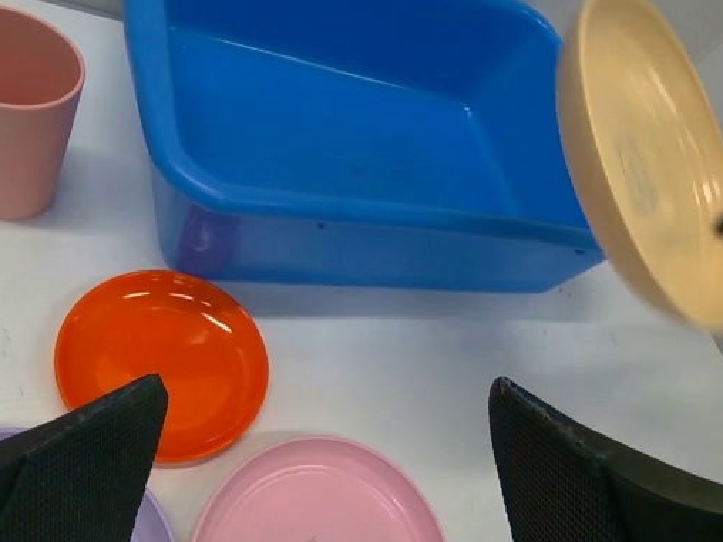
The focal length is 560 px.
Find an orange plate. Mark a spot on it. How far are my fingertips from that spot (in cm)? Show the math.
Where the fingertips would meet: at (323, 385), depth ≈ 14.9 cm
Orange plate: at (172, 325), depth ≈ 42.7 cm
Ahead = object depth − fingertip depth = 42.7 − 14.9 = 27.8 cm
Right of the fingertips ≈ -12.6 cm
Down from the fingertips ≈ -1.5 cm
Total distance = √(ahead² + right² + down²) = √(27.8² + (-12.6)² + (-1.5)²) = 30.6 cm
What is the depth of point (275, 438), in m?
0.430
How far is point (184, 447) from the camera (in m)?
0.385
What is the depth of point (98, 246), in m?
0.437
